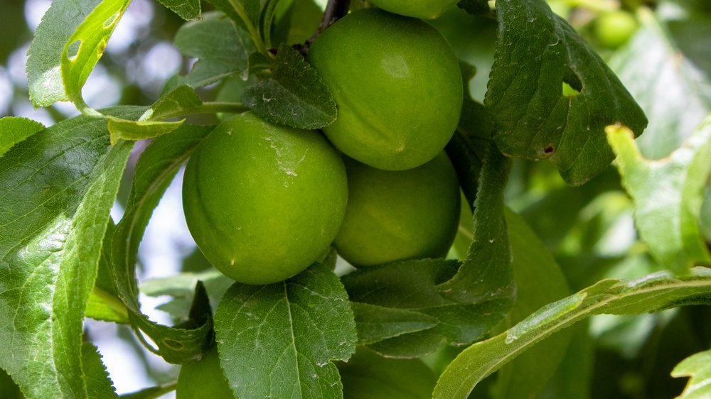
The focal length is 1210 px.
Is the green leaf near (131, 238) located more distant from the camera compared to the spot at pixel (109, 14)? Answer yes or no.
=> Yes.
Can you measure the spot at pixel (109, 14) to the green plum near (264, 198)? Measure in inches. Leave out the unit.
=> 1.7
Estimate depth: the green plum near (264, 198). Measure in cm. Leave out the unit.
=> 22.5
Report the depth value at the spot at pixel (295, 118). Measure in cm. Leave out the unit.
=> 23.1
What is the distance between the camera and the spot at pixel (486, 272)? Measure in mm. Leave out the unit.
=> 243
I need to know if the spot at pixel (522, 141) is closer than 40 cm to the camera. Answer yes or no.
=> Yes.
